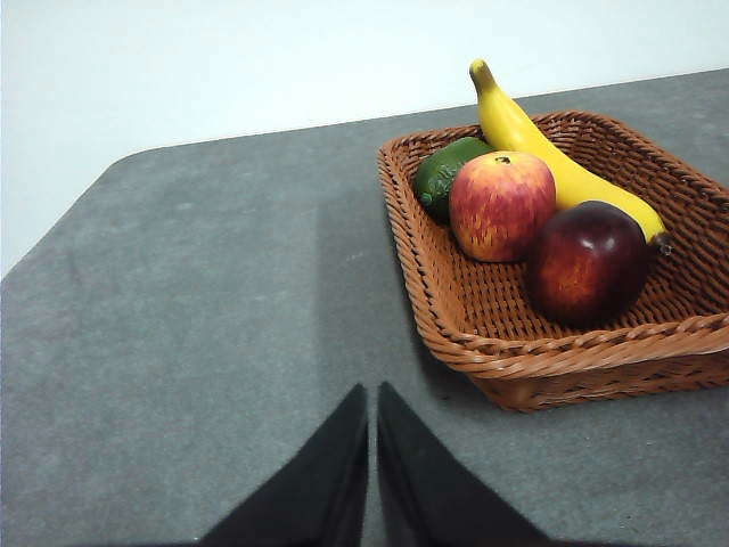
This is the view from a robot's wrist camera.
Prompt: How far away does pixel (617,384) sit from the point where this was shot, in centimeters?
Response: 24.1 cm.

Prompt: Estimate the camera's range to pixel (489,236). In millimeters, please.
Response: 333 mm.

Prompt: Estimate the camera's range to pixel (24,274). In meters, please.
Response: 0.441 m.

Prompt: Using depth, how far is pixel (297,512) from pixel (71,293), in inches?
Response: 15.8 in.

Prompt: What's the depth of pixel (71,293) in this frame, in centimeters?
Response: 40.5 cm.

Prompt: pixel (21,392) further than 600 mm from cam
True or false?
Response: False.

